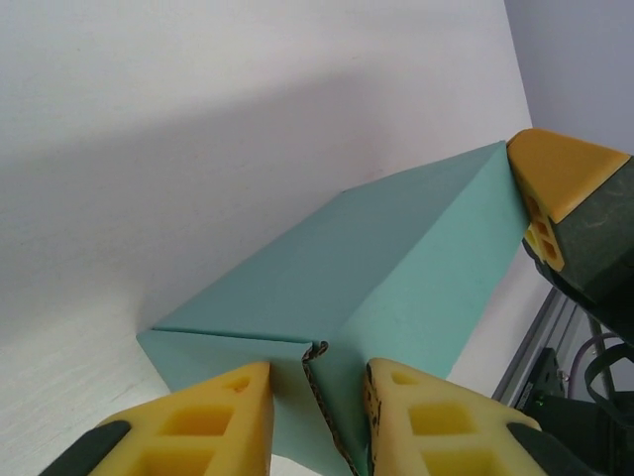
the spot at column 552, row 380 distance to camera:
0.405 m
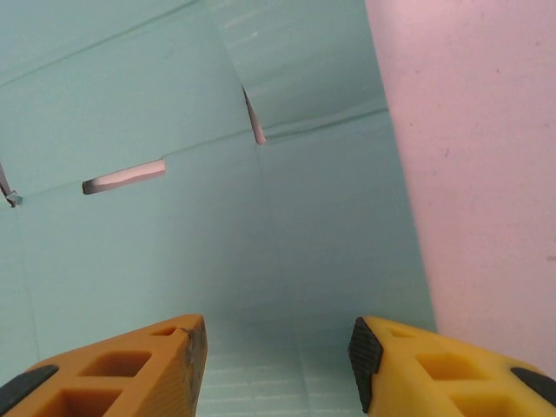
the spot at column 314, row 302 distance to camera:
0.097 m
